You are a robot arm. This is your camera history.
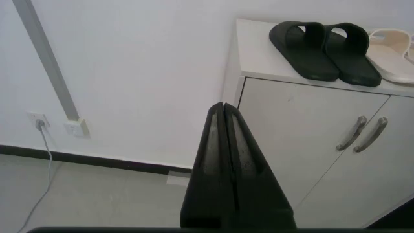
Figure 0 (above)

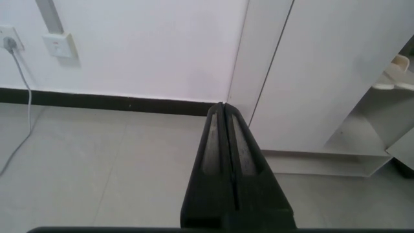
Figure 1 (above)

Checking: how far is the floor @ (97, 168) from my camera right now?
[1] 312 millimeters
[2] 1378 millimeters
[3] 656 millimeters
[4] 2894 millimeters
[3] 656 millimeters
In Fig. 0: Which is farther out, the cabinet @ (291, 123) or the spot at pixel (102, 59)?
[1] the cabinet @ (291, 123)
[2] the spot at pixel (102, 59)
[2] the spot at pixel (102, 59)
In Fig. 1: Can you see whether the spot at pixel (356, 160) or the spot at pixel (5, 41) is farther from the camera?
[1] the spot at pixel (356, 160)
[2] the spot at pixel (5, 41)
[1] the spot at pixel (356, 160)
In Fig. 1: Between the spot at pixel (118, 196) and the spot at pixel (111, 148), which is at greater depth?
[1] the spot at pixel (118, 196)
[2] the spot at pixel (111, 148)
[2] the spot at pixel (111, 148)
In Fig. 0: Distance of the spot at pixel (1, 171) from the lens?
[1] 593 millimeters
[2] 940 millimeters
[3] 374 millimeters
[2] 940 millimeters
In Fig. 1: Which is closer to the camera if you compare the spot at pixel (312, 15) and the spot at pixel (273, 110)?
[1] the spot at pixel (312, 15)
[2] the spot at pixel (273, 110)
[1] the spot at pixel (312, 15)
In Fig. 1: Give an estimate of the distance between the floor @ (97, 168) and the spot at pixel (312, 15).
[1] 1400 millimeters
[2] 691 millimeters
[2] 691 millimeters
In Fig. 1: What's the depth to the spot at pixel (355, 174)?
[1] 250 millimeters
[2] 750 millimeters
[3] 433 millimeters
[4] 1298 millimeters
[2] 750 millimeters
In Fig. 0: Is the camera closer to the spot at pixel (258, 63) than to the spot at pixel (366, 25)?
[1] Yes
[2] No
[1] Yes
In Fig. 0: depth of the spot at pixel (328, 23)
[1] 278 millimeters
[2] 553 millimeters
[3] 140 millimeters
[2] 553 millimeters
